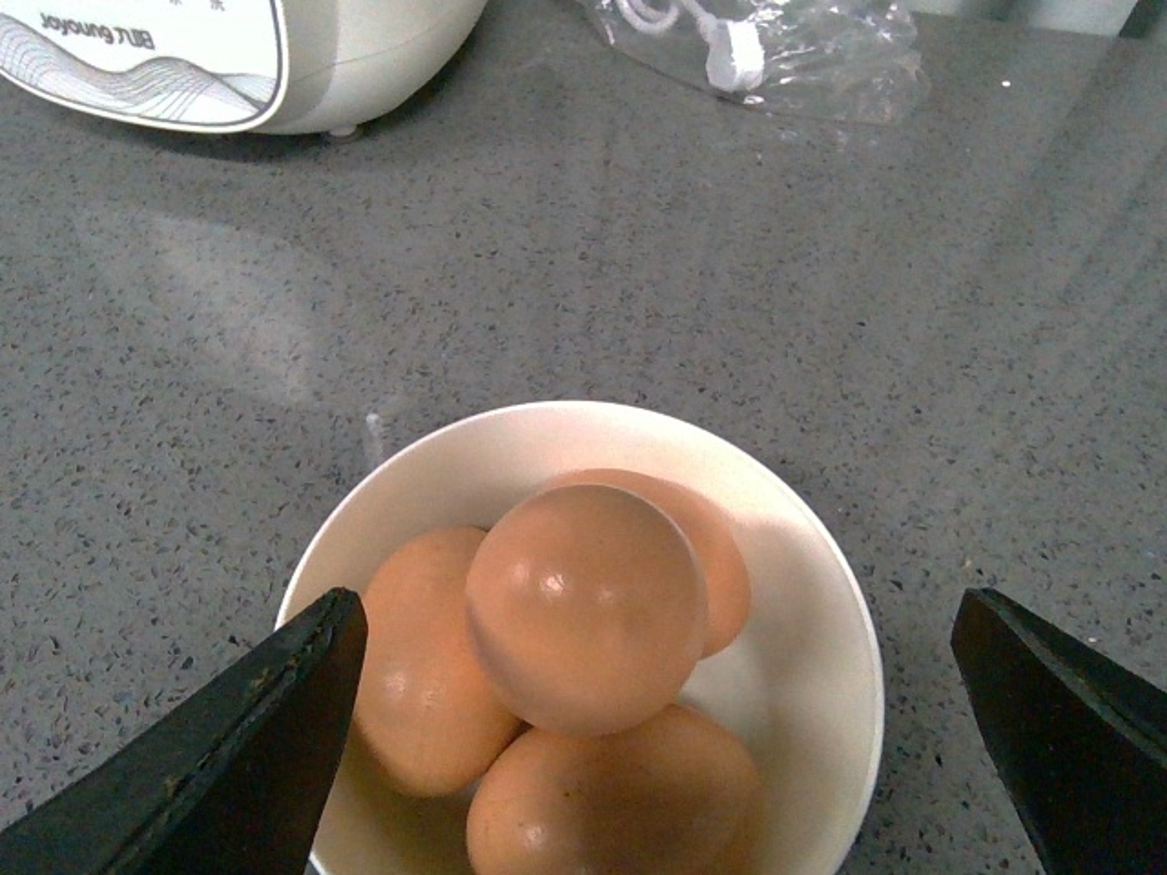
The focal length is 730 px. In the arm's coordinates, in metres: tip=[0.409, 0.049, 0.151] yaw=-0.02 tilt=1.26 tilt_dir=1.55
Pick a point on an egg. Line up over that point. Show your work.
Egg: pixel (586, 607)
Where the gripper would land: (634, 653)
Error right in the image ≈ -0.007 m
Error up in the image ≈ 0.005 m
Image right, in the arm's axes = (cos(yaw), sin(yaw)) = (cos(-0.02), sin(-0.02)) = (1.000, -0.020)
Image up, in the arm's axes = (-sin(yaw), cos(yaw)) = (0.020, 1.000)
Move = error right × image right + error up × image up = -0.007 × (1.000, -0.020) + 0.005 × (0.020, 1.000) = (-0.007, 0.005) m
Target = tip + move = (0.409, 0.049) + (-0.007, 0.005) = (0.402, 0.054) m
Distance to move = √((-0.007)² + 0.005²) = 0.009 m
Lined up before the move (within 0.02 m)? 0.009 < 0.02, so yes
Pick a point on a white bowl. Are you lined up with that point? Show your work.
White bowl: pixel (819, 600)
Where the gripper would land: (634, 653)
Error right in the image ≈ 0.044 m
Error up in the image ≈ 0.030 m
Image right, in the arm's axes = (cos(yaw), sin(yaw)) = (cos(-0.02), sin(-0.02)) = (1.000, -0.020)
Image up, in the arm's axes = (-sin(yaw), cos(yaw)) = (0.020, 1.000)
Move = error right × image right + error up × image up = 0.044 × (1.000, -0.020) + 0.030 × (0.020, 1.000) = (0.045, 0.029) m
Target = tip + move = (0.409, 0.049) + (0.045, 0.029) = (0.454, 0.078) m
Distance to move = √(0.045² + 0.029²) = 0.054 m
Lined up (within 0.02 m)? 0.054 ≥ 0.02, so no
